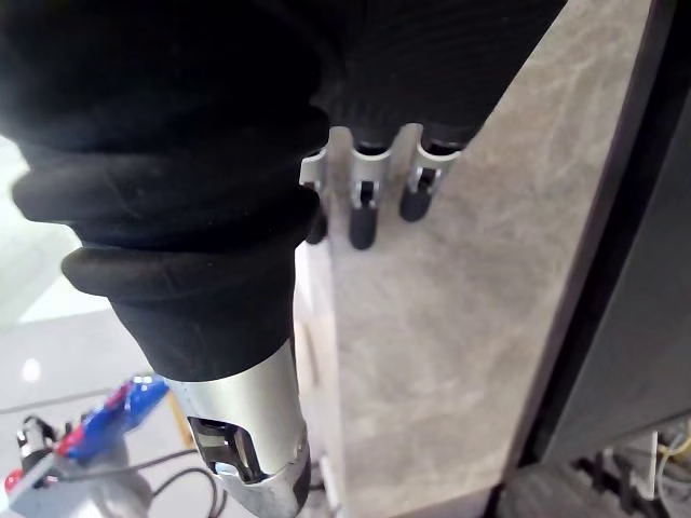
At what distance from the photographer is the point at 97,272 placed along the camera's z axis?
52mm

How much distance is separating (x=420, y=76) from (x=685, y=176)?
226 millimetres

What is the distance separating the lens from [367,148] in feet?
0.353

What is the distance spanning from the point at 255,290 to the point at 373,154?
0.074 meters

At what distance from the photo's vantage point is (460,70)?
0.206ft

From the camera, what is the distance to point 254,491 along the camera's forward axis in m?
0.079

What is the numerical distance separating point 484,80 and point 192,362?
0.264 feet

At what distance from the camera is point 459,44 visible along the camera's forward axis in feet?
0.182

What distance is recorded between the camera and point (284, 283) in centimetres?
6.6

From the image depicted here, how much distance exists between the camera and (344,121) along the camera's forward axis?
3.22 inches

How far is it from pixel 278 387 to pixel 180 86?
5.9 cm

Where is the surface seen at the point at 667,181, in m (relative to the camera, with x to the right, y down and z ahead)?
(0.192, -0.054, 0.186)

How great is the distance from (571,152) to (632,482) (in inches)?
39.21

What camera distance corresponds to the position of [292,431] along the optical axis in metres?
0.079

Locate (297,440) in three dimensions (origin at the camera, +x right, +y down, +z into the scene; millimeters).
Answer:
(-10, 42, 81)

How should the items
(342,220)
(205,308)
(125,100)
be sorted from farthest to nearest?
(342,220)
(205,308)
(125,100)

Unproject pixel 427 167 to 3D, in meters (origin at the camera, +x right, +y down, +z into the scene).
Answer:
(0.032, -0.037, 0.115)

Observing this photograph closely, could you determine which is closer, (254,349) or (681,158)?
(254,349)

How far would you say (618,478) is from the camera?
30.88 inches

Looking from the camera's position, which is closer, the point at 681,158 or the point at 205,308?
the point at 205,308

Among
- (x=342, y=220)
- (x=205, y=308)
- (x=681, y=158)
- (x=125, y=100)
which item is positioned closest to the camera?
(x=125, y=100)

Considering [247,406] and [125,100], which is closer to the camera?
[125,100]

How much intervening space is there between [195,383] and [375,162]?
0.295 feet
